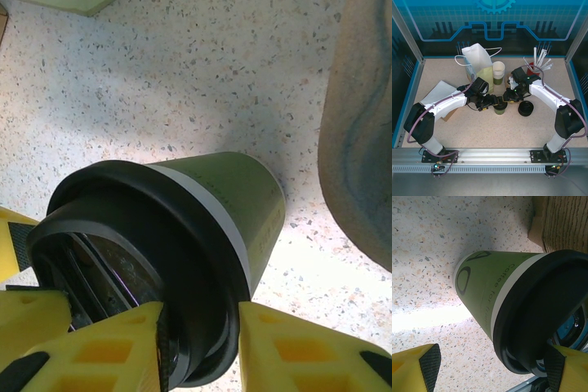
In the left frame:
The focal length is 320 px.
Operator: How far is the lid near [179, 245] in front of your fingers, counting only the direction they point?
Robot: 0.7cm
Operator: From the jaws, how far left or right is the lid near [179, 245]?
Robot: 0.6cm to the left
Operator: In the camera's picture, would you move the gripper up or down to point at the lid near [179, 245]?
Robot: up
